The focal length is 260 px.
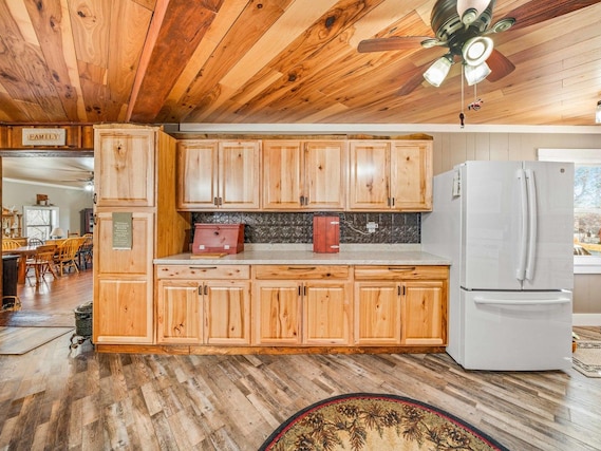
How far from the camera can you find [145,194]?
247 centimetres

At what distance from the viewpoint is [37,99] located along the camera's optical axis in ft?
8.30

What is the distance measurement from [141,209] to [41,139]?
178 centimetres

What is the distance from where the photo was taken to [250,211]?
287 centimetres

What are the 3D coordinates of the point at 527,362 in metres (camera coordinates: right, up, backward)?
(1.87, -1.13, -2.07)

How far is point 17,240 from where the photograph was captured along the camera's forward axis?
251 inches

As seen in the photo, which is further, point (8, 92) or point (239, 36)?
point (8, 92)

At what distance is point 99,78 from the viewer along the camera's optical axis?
214cm

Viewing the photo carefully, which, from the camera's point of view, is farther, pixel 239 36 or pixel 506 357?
pixel 506 357

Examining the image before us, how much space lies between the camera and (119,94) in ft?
7.90

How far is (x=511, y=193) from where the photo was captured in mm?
2039

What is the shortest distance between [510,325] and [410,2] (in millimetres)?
2409

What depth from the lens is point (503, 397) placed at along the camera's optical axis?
72.3 inches

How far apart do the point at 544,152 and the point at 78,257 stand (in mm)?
10014

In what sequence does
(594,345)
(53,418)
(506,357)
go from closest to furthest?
(53,418) < (506,357) < (594,345)

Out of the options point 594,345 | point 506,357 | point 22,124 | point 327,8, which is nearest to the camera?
point 327,8

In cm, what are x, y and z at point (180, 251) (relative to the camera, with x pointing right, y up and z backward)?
(-129, -28, -289)

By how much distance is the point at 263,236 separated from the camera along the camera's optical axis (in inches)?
120

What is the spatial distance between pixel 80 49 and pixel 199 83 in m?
0.74

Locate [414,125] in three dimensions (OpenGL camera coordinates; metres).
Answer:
(1.34, 1.17, -3.00)

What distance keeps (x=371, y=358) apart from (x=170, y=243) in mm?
2240

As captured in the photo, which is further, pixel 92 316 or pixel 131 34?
pixel 92 316

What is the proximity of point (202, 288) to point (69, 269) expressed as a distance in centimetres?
656
